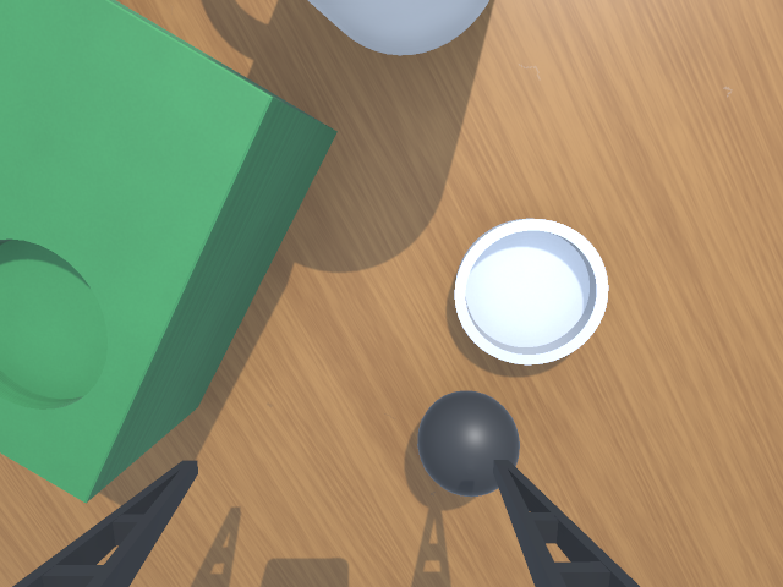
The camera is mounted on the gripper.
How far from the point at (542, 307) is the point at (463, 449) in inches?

2.5

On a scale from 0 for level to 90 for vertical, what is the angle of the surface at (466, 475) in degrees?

7

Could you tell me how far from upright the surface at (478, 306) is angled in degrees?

90

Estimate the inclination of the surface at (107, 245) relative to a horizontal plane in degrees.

0

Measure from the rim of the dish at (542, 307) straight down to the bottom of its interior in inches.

0.3

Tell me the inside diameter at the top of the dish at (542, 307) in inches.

1.9

